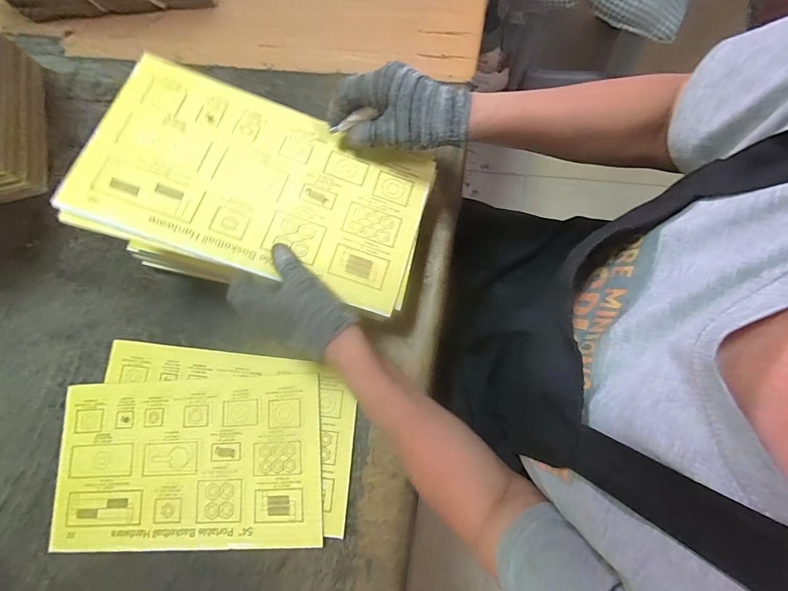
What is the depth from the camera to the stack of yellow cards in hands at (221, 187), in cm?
37.0
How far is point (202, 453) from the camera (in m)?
0.41
